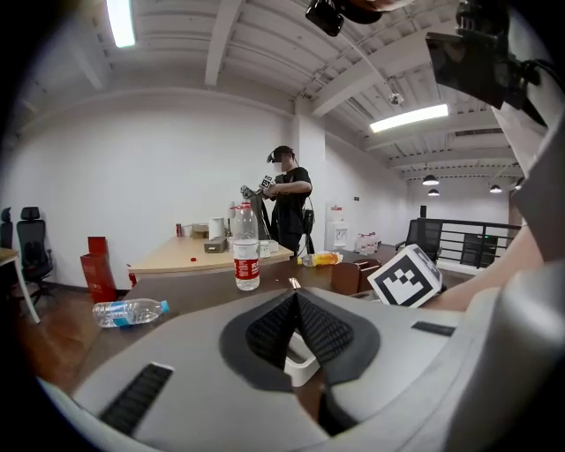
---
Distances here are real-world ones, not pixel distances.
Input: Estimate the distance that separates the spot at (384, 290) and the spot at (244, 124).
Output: The spot at (244, 124) lies at a distance from the spot at (384, 290) of about 201 cm.
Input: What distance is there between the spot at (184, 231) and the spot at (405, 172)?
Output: Measured point to point, the spot at (184, 231) and the spot at (405, 172) are 652 cm apart.
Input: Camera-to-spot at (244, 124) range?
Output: Relative to the camera, the spot at (244, 124) sits at a depth of 144 cm.
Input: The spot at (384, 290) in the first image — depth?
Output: The depth of the spot at (384, 290) in the first image is 12 cm.
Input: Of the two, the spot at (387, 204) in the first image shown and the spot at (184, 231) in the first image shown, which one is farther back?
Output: Ranking the spot at (387, 204) in the first image shown and the spot at (184, 231) in the first image shown by depth, the farther comes out as the spot at (387, 204) in the first image shown.
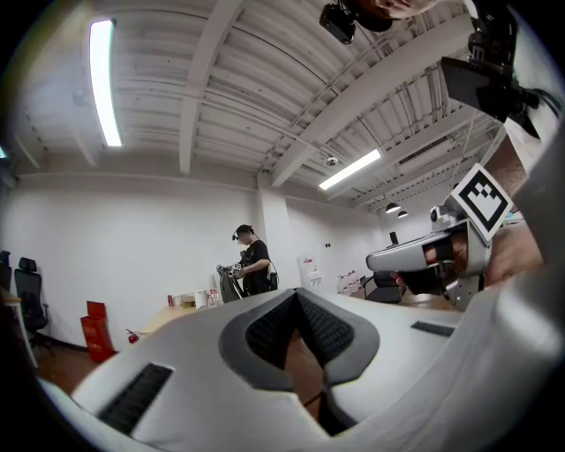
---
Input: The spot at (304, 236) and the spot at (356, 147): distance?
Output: The 3D distance between the spot at (304, 236) and the spot at (356, 147) comes to 205 cm.
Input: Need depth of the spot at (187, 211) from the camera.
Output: The scene depth at the spot at (187, 211) is 166 cm.
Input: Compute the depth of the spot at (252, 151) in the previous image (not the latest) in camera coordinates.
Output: From the lens, the spot at (252, 151) in the previous image (not the latest) is about 156 cm away.
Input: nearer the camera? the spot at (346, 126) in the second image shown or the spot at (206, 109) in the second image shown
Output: Looking at the spot at (346, 126) in the second image shown and the spot at (206, 109) in the second image shown, what sits nearer the lens is the spot at (206, 109) in the second image shown.
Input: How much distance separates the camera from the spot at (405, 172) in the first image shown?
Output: Along the camera's viewing axis, the spot at (405, 172) in the first image shown is 387 cm out.
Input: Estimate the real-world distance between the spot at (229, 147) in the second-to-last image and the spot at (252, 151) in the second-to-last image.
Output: The spot at (229, 147) in the second-to-last image and the spot at (252, 151) in the second-to-last image sit about 29 cm from each other.
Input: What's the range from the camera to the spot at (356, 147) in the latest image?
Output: The spot at (356, 147) in the latest image is at a depth of 209 cm.
